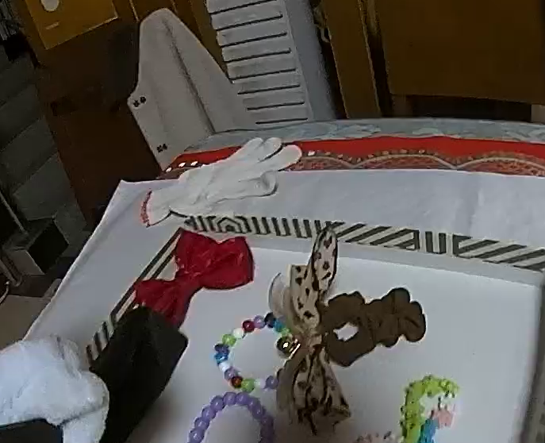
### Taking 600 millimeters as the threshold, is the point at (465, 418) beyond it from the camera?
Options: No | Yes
No

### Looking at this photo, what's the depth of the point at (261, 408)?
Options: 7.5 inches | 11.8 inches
11.8 inches

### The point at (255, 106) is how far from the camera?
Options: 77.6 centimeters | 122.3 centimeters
122.3 centimeters

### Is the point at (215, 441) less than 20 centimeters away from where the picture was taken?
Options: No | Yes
No

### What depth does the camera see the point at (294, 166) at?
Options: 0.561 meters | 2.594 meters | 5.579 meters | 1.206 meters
0.561 meters

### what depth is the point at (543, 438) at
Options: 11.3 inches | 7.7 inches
7.7 inches

